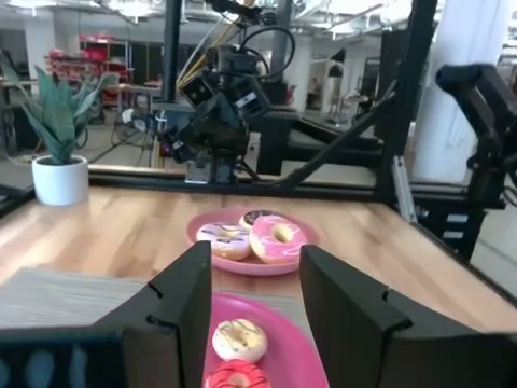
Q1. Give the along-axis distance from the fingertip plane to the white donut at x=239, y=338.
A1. 5.6 inches

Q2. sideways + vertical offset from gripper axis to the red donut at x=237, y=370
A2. left: 0.2 inches, down: 6.3 inches

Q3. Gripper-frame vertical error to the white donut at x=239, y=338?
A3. down: 6.3 inches

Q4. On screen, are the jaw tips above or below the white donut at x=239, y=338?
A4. above

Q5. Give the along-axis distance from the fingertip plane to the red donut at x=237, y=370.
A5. 4.4 inches

